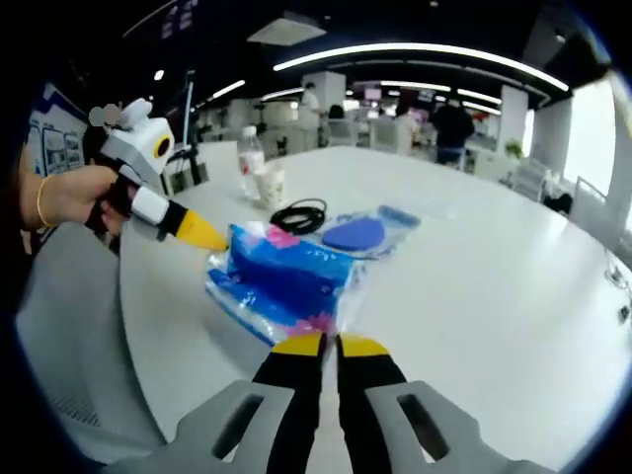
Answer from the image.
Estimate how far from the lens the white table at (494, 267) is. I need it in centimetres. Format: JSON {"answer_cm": 26.7}
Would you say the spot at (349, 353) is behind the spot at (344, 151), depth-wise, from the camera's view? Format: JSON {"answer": false}
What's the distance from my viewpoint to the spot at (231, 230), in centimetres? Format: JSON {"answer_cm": 17.5}
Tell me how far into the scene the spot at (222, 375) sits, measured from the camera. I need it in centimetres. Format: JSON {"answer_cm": 15.0}
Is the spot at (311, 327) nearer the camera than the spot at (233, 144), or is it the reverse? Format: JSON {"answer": "spot at (311, 327)"}
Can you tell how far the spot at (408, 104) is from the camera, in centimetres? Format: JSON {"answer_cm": 257.8}
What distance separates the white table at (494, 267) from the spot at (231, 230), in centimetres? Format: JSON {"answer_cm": 38.1}
